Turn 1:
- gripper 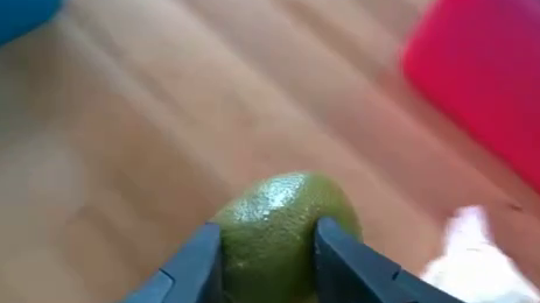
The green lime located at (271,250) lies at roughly 3.9 inches from the camera.
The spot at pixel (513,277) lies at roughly 5.2 inches from the camera.
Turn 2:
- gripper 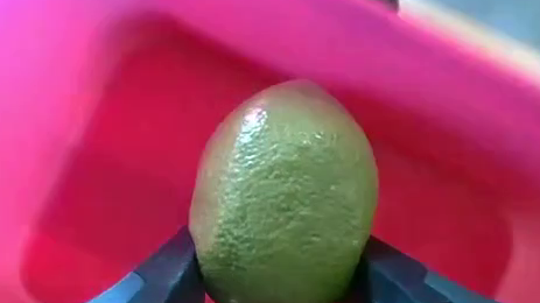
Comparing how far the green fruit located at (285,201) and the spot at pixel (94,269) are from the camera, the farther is the spot at pixel (94,269).
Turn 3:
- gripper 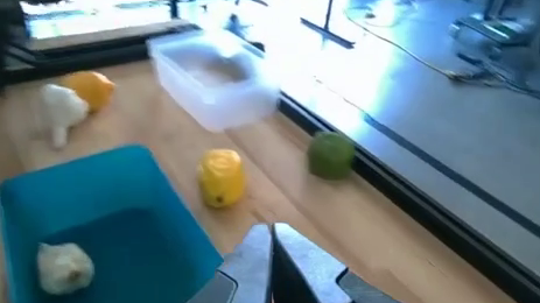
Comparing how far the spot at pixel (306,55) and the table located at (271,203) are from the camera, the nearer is the table located at (271,203).
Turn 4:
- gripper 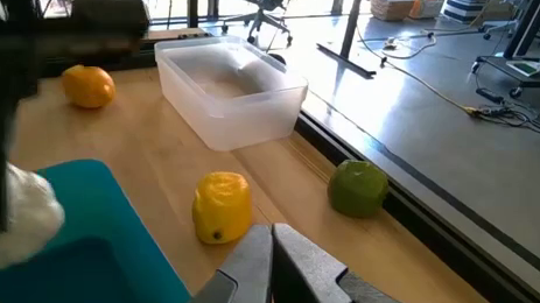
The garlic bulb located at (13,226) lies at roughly 6.4 inches from the camera.
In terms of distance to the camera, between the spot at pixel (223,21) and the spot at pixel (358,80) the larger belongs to the spot at pixel (223,21).
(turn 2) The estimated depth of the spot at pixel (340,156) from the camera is 3.2 inches.
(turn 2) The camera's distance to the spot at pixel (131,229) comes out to 5.2 inches.
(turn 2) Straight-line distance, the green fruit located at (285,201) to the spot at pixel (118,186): 3.2 inches.
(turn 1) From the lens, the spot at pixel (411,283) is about 2.7 inches away.
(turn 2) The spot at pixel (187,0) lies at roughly 4.3 inches from the camera.
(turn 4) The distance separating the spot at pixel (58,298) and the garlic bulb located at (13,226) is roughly 3.9 inches.
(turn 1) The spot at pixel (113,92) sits 6.1 inches from the camera.
